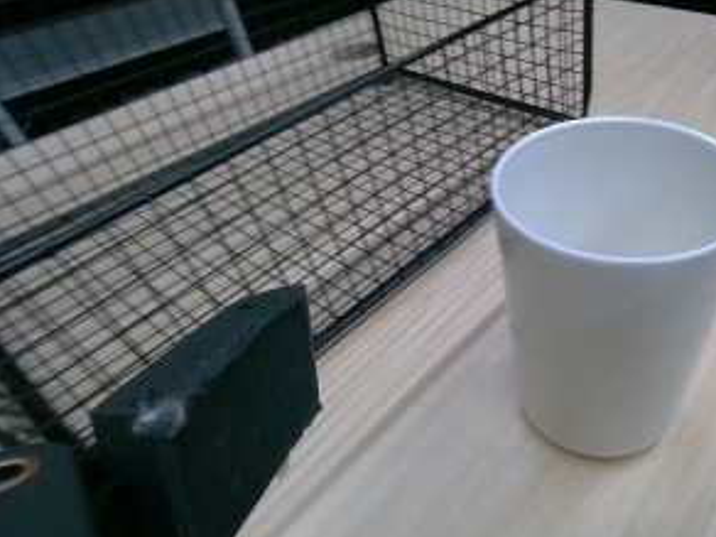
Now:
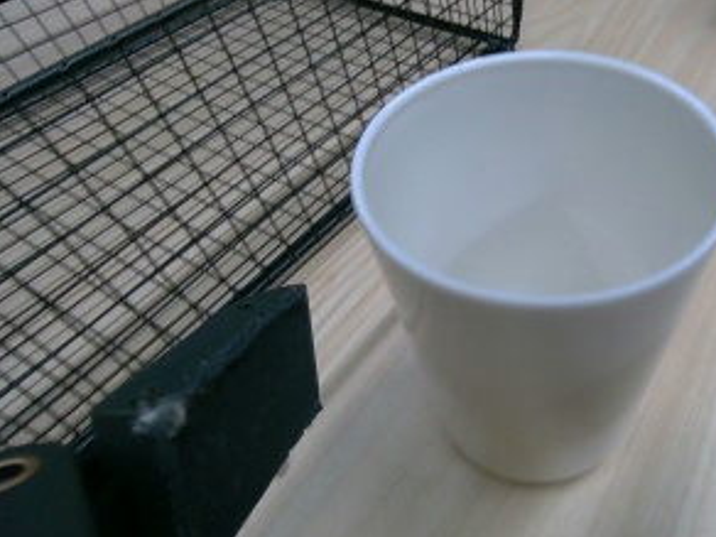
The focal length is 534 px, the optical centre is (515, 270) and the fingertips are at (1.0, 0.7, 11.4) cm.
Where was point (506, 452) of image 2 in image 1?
[575, 427]
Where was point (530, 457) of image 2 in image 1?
[595, 432]
